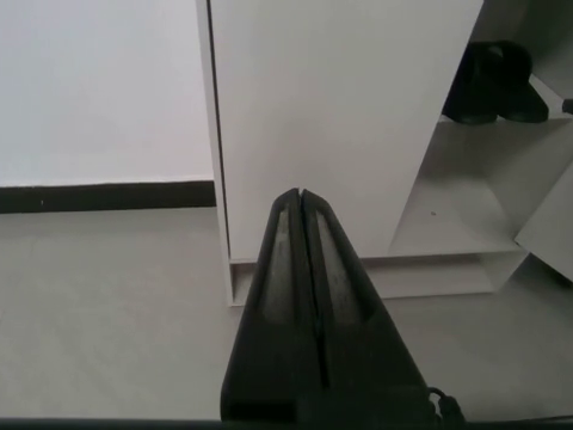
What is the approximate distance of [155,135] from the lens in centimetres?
79.2

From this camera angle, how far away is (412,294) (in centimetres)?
83.3

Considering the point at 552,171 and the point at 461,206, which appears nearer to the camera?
the point at 552,171

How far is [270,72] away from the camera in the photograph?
0.428m

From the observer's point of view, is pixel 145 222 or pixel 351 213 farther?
pixel 145 222

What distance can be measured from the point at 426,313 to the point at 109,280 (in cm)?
66.3

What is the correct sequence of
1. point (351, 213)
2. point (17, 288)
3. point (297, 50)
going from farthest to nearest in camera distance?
point (17, 288) → point (351, 213) → point (297, 50)

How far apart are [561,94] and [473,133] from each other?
0.226 meters

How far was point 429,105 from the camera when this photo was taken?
1.585 feet

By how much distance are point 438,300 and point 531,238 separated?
0.222 metres

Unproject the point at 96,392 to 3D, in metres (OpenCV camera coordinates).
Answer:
(-0.332, 0.309, 0.651)

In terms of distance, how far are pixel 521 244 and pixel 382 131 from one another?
422 millimetres

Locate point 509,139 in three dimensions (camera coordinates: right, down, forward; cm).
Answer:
(43.0, -14.7, 77.4)

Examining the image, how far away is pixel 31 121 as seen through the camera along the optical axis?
0.736 m

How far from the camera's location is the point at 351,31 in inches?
16.10

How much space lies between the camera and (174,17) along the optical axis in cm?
64.6

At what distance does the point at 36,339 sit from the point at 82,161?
367 mm

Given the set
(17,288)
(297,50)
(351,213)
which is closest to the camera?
(297,50)

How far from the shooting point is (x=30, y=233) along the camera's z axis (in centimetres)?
83.8

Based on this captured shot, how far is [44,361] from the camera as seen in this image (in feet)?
2.218

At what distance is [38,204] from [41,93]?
0.892ft

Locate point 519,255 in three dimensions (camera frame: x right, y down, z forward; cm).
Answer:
(45.5, 7.9, 77.9)

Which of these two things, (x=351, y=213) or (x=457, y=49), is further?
(x=351, y=213)
